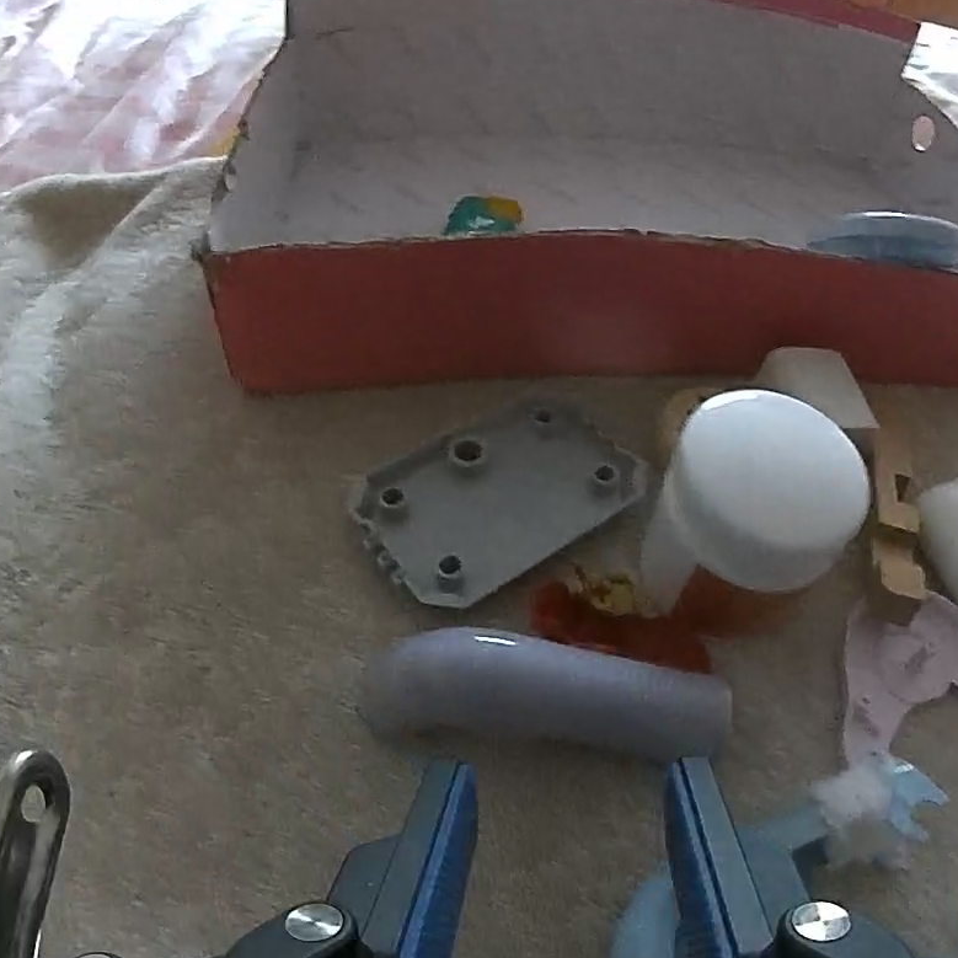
Q1. the white round cap, width
a: 0.7 inches
b: 0.3 inches
c: 1.5 inches
A1. c: 1.5 inches

Q2. Tell me how far into the scene the white round cap sits, measured from the camera.
a: 5.6 inches
b: 2.6 inches
A2. a: 5.6 inches

